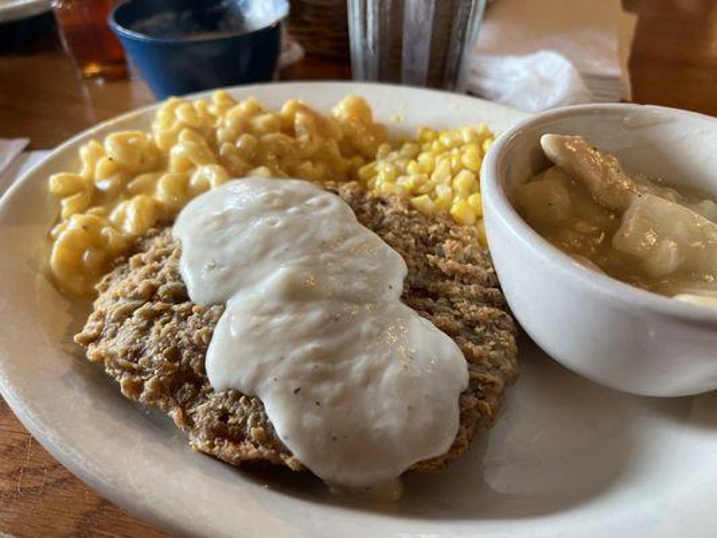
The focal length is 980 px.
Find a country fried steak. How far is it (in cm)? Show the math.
Pixel: (237, 421)
Edges: (88, 357), (503, 308)
Size in the image = √((503 − 88)² + (357 − 308)²) = 418 px
Physical size ≈ 13.7 cm
Depth = focal length × physical size ÷ size in the image = 980 × 13.7 ÷ 418 = 32.1 cm
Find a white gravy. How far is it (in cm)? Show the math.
Pixel: (319, 328)
Edges: (214, 188), (419, 460)
Size in the image = √((419 − 214)² + (460 − 188)²) = 341 px
Physical size ≈ 10.5 cm
Depth = focal length × physical size ÷ size in the image = 980 × 10.5 ÷ 341 = 30.2 cm
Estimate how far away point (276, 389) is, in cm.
29.0
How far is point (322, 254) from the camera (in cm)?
32.1
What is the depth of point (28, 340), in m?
0.32
